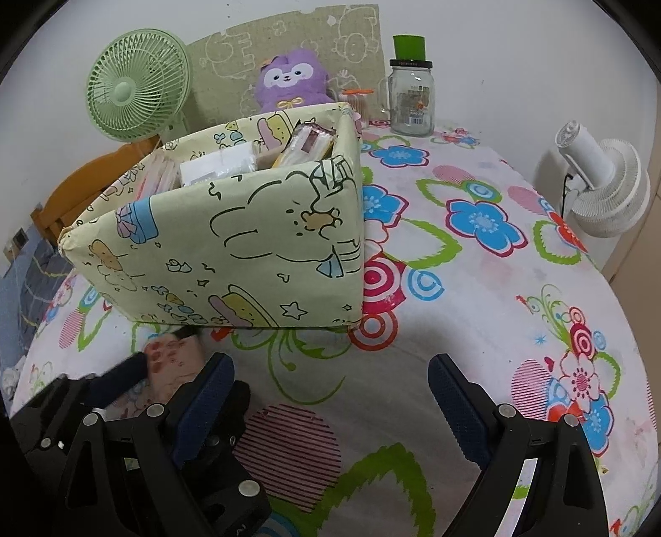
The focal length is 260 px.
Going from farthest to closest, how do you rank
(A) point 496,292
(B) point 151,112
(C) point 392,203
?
(B) point 151,112
(C) point 392,203
(A) point 496,292

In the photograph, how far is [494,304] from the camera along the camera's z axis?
0.475 feet

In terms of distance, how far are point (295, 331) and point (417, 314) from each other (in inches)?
2.94

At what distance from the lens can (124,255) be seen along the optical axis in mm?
105

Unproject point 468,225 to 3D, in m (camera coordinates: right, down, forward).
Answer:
(0.121, -0.039, 0.204)

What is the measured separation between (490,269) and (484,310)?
0.132 ft

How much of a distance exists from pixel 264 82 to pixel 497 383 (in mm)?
538

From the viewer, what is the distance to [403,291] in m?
0.16

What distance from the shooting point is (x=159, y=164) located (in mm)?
203

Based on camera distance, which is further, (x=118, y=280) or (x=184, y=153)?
(x=184, y=153)

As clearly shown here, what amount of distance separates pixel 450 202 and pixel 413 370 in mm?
177

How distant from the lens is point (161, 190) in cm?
20.8

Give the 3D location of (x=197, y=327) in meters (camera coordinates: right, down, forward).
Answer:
(-0.093, 0.040, 0.160)

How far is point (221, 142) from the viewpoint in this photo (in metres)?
0.21

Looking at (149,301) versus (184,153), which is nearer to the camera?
(149,301)

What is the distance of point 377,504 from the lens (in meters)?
0.08

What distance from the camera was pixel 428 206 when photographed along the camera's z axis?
0.752ft

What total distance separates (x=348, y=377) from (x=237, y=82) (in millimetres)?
605

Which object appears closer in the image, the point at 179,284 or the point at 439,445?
the point at 439,445

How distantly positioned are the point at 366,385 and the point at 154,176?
0.26 meters

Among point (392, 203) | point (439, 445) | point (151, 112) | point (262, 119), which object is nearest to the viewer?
point (439, 445)

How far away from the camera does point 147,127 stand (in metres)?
0.31

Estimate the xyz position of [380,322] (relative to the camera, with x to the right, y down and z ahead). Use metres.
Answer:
(0.030, 0.032, 0.149)
